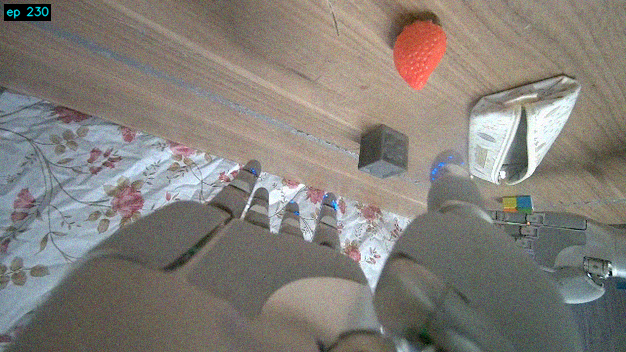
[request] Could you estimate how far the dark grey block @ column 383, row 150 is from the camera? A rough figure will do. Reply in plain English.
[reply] 311 millimetres from the camera.
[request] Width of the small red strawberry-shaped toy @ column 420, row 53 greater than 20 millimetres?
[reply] yes
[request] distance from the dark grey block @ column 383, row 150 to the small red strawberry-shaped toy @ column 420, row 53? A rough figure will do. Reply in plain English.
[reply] Best guess: 151 millimetres.
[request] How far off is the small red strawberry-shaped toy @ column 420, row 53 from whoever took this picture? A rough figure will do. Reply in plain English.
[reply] That's 168 millimetres.
